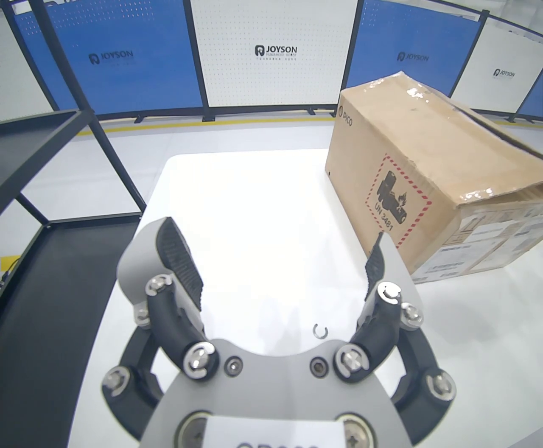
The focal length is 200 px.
Which is the closer of the two, the surface at 170,188 or the surface at 392,152?
Answer: surface at 392,152
If I'm looking through this camera, how far away is the surface at 208,205 in m? Leave out the unit.
Answer: 0.39
Estimate the true distance between the surface at 430,70 and the surface at 170,188. Answer in m. Leave out the unit.
Answer: 3.11
I wonder if the surface at 373,37 is further away from the camera than the surface at 295,1.
Answer: Yes.
Find the depth of the surface at 430,70. Answer in m. Leave out the unit.
Answer: 2.15
Distance of the surface at 408,24 from the lens in m? Leave out the unit.
Answer: 1.80
